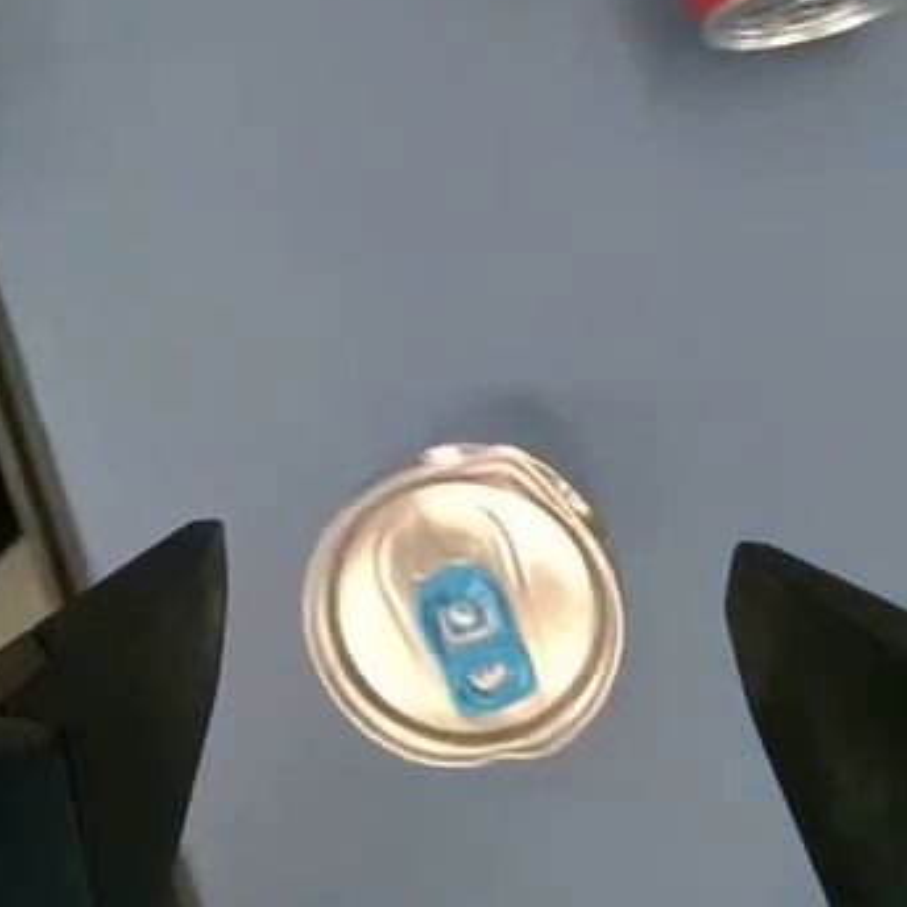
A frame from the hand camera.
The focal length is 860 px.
**What is the remaining forward travel for the fingers to reach the red can at pixel x=768, y=1? No need to be exact.**
~14 cm

**gripper has to go left to reach the red can at pixel x=768, y=1?**
No

**Up or down from the gripper's aim in the wrist cam: how far to the red can at pixel x=768, y=1? No need to be exact.**
8 cm up

